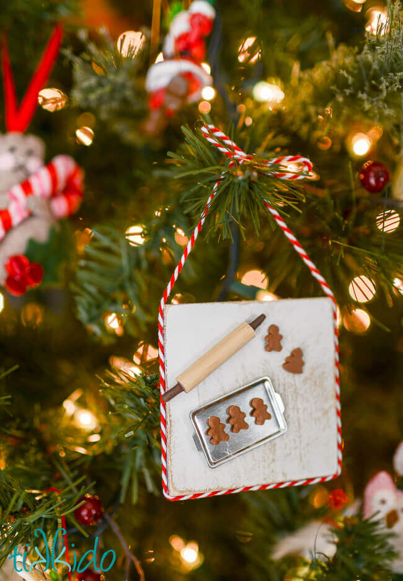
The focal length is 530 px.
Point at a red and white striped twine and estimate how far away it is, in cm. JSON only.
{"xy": [242, 155], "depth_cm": 20.7}
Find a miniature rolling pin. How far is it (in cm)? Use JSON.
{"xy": [214, 358], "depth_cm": 20.8}
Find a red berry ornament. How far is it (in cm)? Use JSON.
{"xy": [22, 274], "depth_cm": 25.3}
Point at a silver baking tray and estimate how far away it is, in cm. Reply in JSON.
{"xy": [242, 435], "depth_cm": 21.1}
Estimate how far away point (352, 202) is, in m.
0.244
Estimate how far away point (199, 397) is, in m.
0.210
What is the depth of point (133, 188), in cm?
29.6
